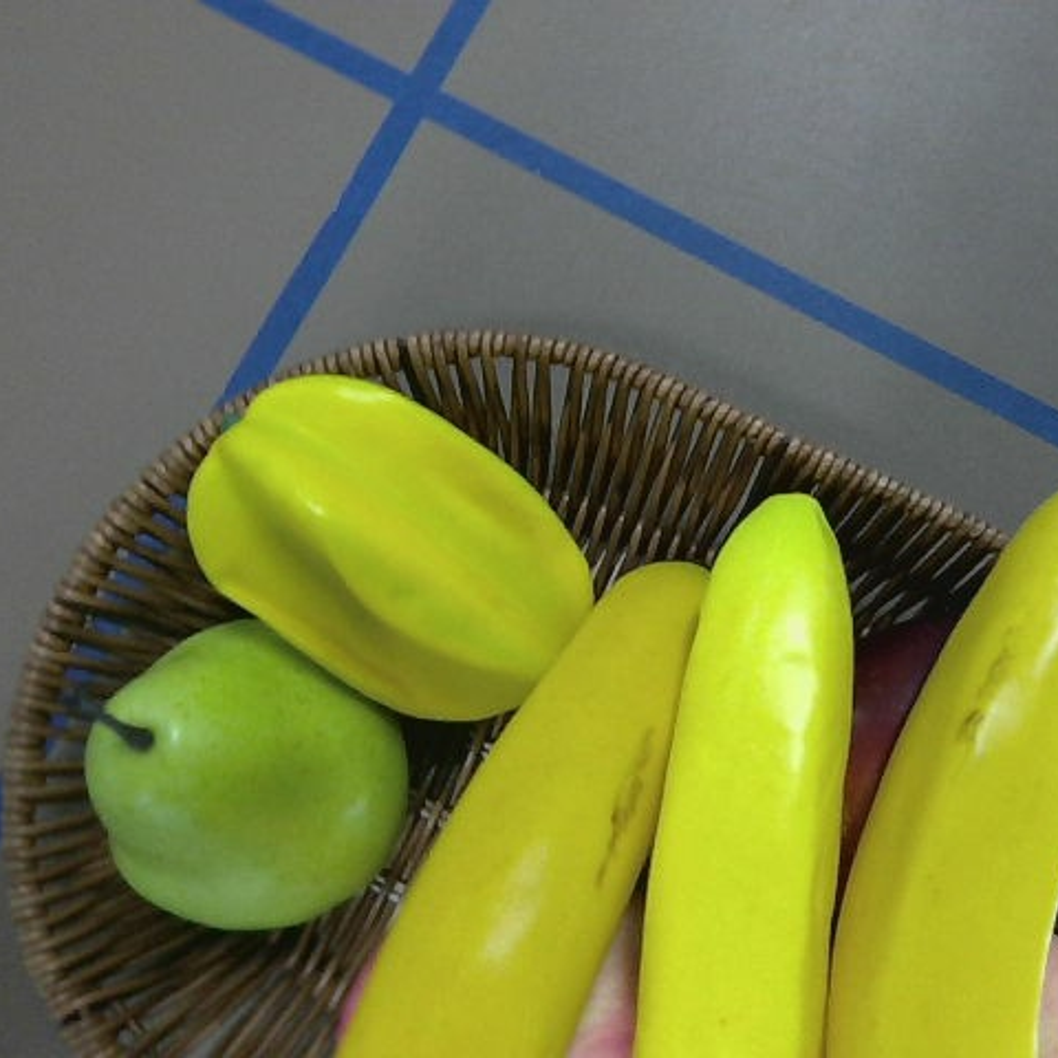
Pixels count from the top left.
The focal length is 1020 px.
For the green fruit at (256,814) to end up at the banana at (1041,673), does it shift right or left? right
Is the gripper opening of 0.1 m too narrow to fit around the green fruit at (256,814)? no
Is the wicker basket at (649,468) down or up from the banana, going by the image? up
